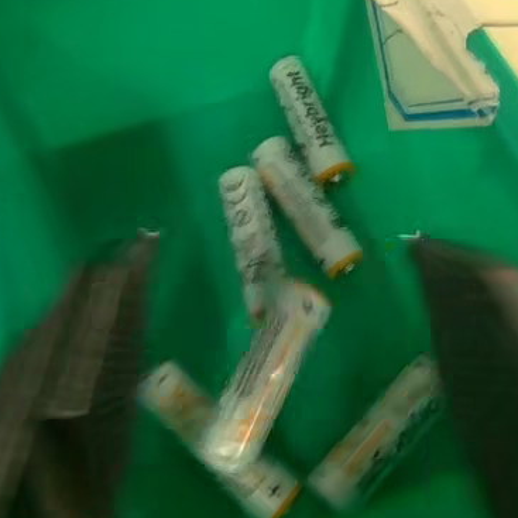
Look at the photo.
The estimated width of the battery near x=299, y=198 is 0.5 inches.
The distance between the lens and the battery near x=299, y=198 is 7.6 inches.
